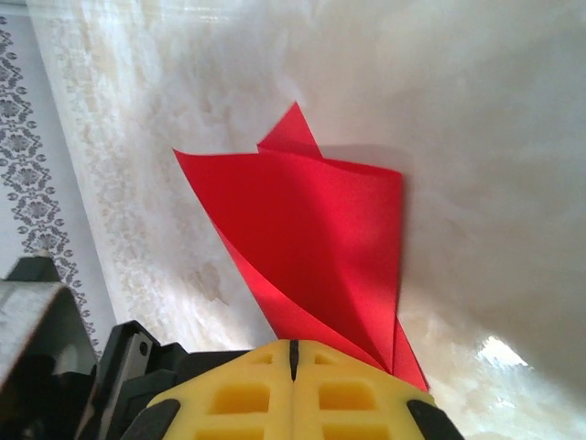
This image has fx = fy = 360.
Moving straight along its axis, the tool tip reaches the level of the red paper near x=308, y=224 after 1.8 inches.
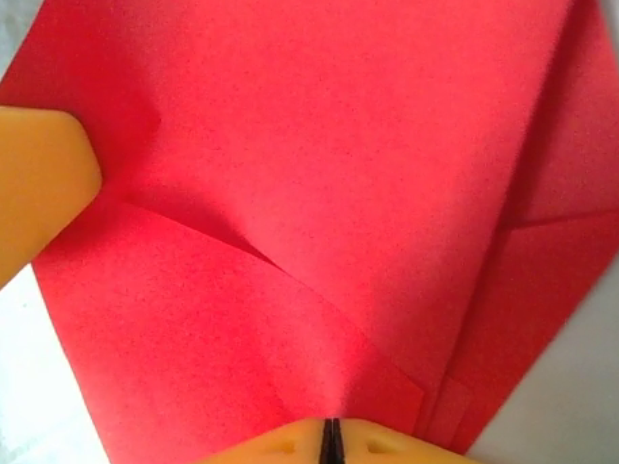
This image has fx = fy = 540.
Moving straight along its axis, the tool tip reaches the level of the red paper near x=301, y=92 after 0.6 inches.
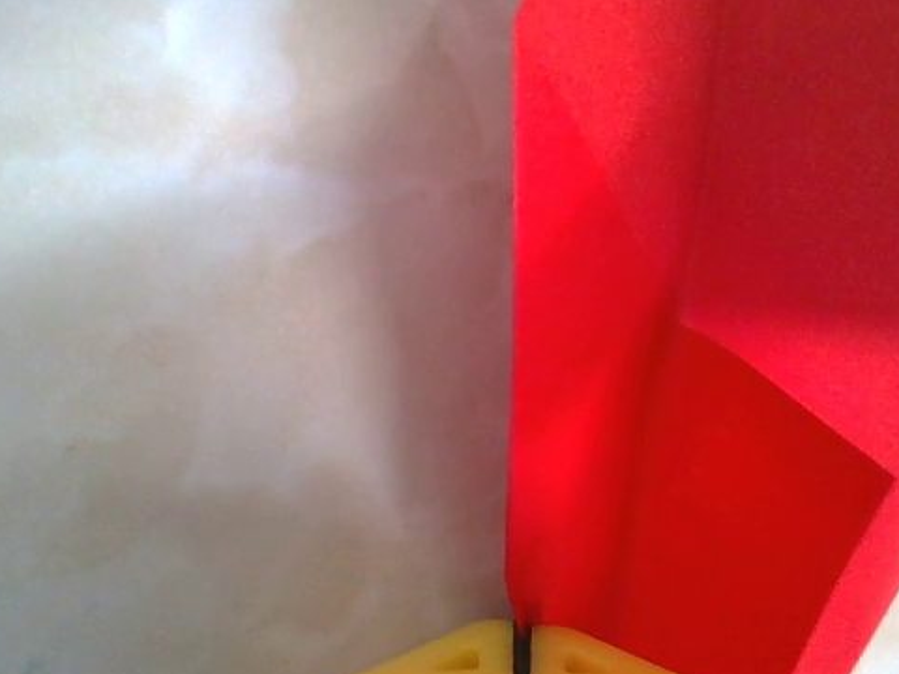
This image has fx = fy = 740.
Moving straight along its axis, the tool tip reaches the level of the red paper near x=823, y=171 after 1.2 inches.
